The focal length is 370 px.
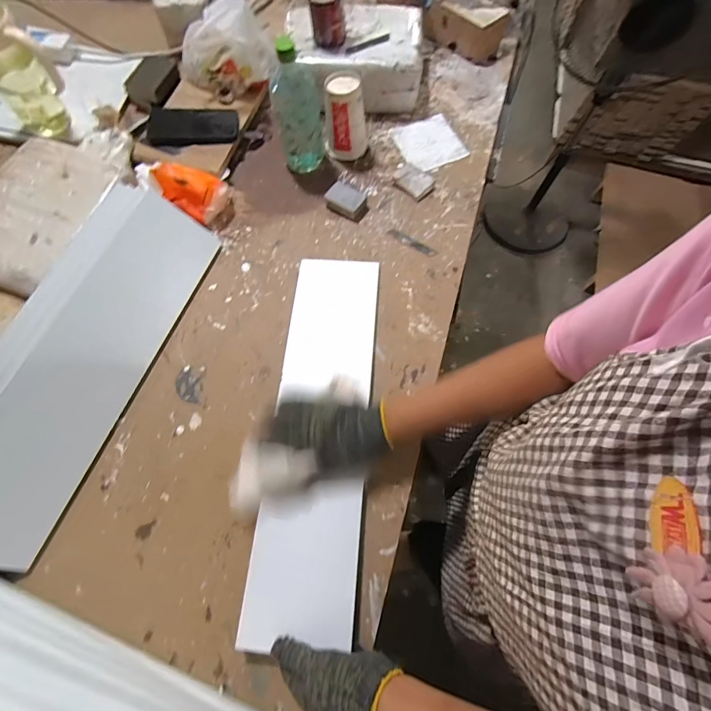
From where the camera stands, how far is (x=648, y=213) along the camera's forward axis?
155.7 cm

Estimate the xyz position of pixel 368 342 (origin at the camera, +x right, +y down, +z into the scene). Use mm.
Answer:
(20, -20, 587)

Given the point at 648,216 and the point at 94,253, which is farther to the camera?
the point at 648,216

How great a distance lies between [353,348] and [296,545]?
11.39 inches

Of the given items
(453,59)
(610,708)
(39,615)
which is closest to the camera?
(610,708)

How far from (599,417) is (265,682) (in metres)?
0.491

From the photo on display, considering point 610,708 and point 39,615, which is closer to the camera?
point 610,708

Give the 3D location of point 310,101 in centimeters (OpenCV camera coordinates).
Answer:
(-7.6, -43.0, 63.0)

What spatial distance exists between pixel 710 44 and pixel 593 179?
727 mm

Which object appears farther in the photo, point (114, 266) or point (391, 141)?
point (391, 141)

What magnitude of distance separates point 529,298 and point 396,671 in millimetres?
1427

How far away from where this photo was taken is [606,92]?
104.1 cm

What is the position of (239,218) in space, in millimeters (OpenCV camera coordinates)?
(-217, -257, 700)

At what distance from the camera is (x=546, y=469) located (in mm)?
230

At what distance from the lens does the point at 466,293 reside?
152.2cm

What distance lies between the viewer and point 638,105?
56.13 inches

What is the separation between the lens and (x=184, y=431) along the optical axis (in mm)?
563

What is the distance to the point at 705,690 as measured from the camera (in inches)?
6.14

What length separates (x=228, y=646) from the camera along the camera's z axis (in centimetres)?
45.9

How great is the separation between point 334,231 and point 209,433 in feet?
1.341

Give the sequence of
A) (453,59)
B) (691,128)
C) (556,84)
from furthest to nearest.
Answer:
(556,84)
(691,128)
(453,59)

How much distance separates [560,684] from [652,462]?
5.35 inches

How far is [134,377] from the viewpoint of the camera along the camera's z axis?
574mm
